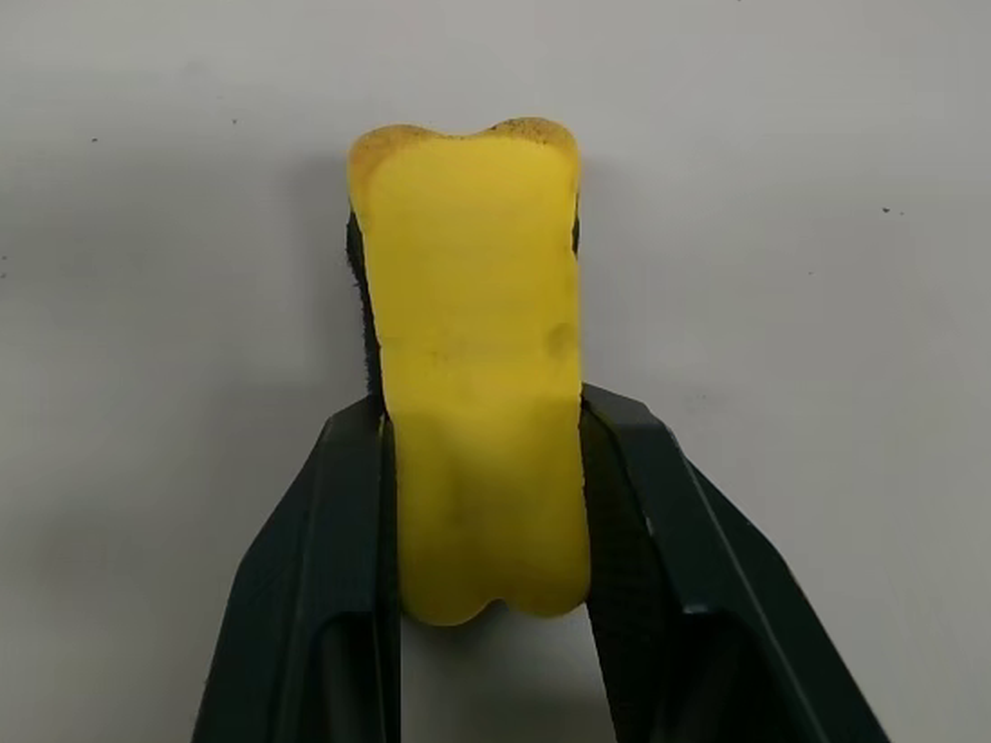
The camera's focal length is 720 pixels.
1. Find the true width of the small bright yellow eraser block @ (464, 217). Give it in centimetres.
2.5cm.
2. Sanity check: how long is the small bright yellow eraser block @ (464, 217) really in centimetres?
5.8cm.
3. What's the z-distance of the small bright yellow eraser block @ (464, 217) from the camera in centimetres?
9.0cm.
